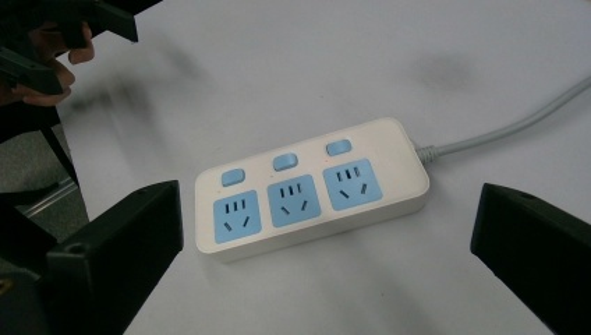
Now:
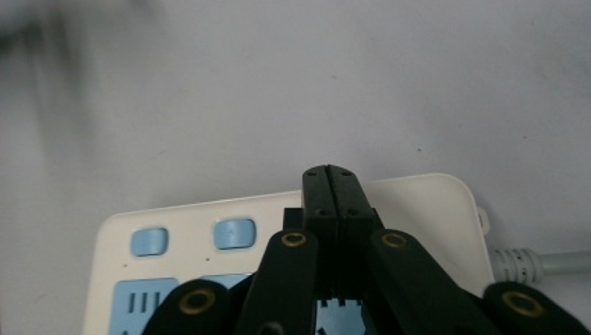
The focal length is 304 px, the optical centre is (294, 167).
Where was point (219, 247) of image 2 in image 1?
[277, 169]
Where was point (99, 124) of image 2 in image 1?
[168, 140]
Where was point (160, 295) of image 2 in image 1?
[245, 200]
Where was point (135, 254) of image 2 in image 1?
[224, 185]
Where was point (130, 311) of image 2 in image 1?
[227, 213]
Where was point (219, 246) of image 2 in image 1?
[277, 169]
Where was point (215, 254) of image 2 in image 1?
[275, 173]
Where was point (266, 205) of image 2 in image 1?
[298, 146]
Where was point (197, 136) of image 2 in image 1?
[241, 136]
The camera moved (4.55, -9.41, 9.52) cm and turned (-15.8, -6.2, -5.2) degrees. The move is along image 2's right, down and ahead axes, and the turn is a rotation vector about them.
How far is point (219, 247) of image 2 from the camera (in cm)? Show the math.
In image 1: (277, 169)
Lens distortion: small
With the camera's turn undone = (277, 169) rotated by (15.8, 6.2, 5.2) degrees = (314, 83)
Shift in y = 83 - 247 = -164 px
Pixels from centre = 83 - 167 = -84 px
Depth = (focal length * move down - pixels from centre * move ahead) / shift = (304 * (-9.41) - (-84) * 9.52) / (-164) = (-2860.64 - (-799.68)) / (-164) = -2060.96 / (-164) = 12.6 cm
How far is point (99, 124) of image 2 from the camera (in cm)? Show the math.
In image 1: (168, 140)
Lens distortion: small
With the camera's turn undone = (168, 140) rotated by (15.8, 6.2, 5.2) degrees = (205, 43)
Shift in x = 205 - 99 = 106 px
Pixels from centre = 205 - 294 = -89 px
Depth = (focal length * move right - pixels from centre * move ahead) / shift = (304 * 4.55 - (-89) * 9.52) / 106 = (1383.2 - (-847.28)) / 106 = 2230.48 / 106 = 21.0 cm
